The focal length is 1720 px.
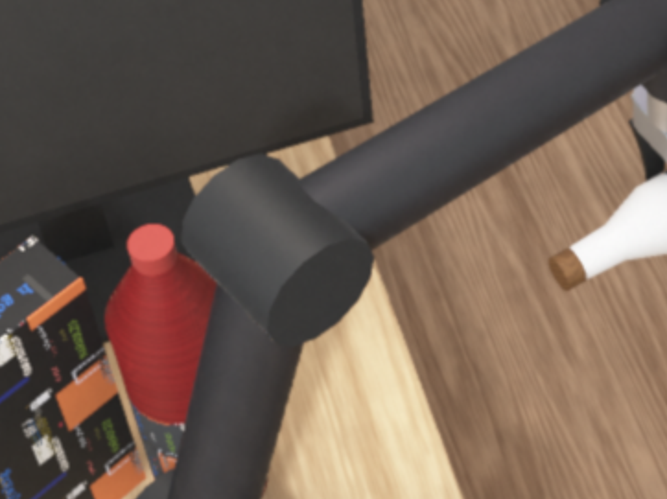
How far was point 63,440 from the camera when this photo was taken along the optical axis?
4.157 ft

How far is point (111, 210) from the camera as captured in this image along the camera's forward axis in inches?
60.70

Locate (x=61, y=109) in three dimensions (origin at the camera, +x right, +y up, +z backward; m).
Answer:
(-0.213, 0.110, -1.354)

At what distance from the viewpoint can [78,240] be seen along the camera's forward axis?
1.50 meters

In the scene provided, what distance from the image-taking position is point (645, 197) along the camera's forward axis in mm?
1343

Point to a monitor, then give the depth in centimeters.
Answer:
(91, 54), 131.9 centimeters

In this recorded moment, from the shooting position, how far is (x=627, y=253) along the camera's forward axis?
134.4 cm

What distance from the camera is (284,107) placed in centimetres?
143.3

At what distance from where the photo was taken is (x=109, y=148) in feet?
4.61

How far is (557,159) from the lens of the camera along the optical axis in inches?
92.06
